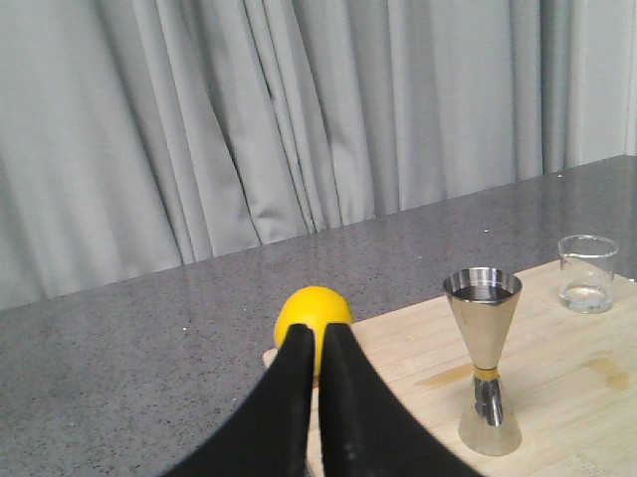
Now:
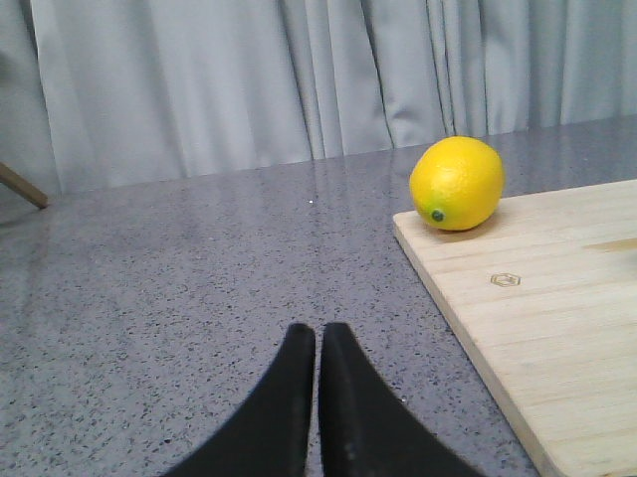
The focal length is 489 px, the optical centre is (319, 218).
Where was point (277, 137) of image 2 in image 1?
[144, 248]
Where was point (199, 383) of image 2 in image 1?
out of view
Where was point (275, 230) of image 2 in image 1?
[150, 374]
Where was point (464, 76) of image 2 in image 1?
[316, 177]
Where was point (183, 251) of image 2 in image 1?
[53, 417]
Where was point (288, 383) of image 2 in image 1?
on the gripper
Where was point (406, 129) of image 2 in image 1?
[271, 227]
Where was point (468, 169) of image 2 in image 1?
[320, 327]
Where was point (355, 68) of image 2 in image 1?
[217, 178]
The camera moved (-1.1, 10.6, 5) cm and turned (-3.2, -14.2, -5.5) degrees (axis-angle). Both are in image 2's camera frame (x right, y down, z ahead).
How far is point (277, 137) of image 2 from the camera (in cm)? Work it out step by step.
In image 1: (144, 248)
Lens distortion: small
With the camera's turn undone = (144, 248) rotated by (3.2, 14.2, 5.5) degrees = (271, 209)
Disparity in y = 209 - 137 = 72 px
Pixels from centre = 209 - 218 = -9 px
Depth = (focal length * move down - pixels from centre * move ahead) / disparity = (489 * 10.6 - (-9) * 5) / 72 = (5183.4 - (-45)) / 72 = 5228.4 / 72 = 72.6 cm
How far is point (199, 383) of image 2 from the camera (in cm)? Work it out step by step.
In image 1: out of view, so can't triangulate
Depth by eye: about 27.5 cm
